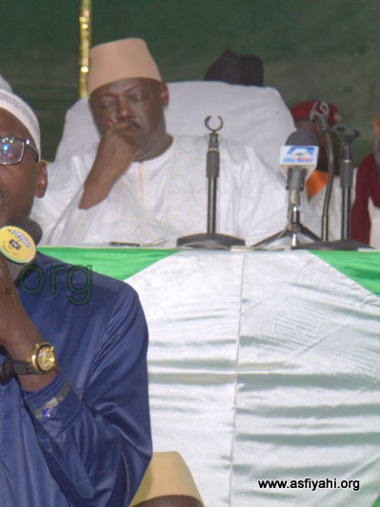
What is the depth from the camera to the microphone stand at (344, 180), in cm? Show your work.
Opposite edges: (340, 124), (336, 250)
Physical span parallel to the image plane ≈ 26.1 cm
Apparent span = √((340 − 336)² + (250 − 124)²) = 126 px
Focal length ≈ 2410 px
Distance = focal length × physical span ÷ apparent span = 2410 × 26.1 ÷ 126 = 499.2 cm
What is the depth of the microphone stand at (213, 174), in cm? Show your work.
Opposite edges: (211, 115), (211, 250)
Physical span parallel to the image plane ≈ 28.1 cm
Apparent span = 250 − 115 = 135 px
Distance = focal length × physical span ÷ apparent span = 2410 × 28.1 ÷ 135 = 501.6 cm
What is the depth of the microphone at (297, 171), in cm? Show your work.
Opposite edges: (302, 129), (294, 203)
Physical span parallel to the image plane ≈ 15.5 cm
Apparent span = √((302 − 294)² + (203 − 129)²) = 74 px
Distance = focal length × physical span ÷ apparent span = 2410 × 15.5 ÷ 74 = 504.8 cm
